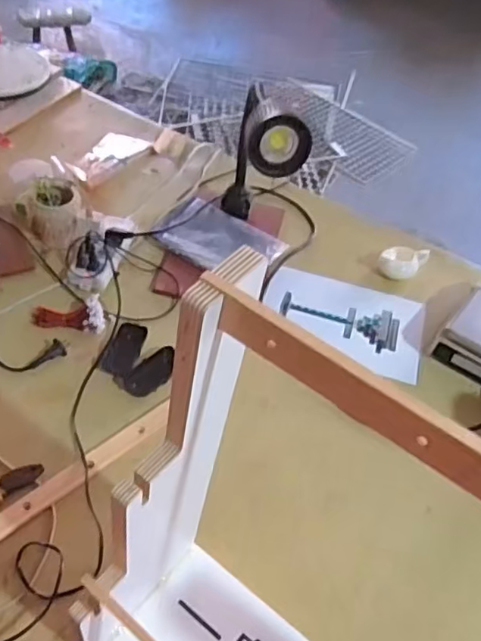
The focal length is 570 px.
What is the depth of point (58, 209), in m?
1.083
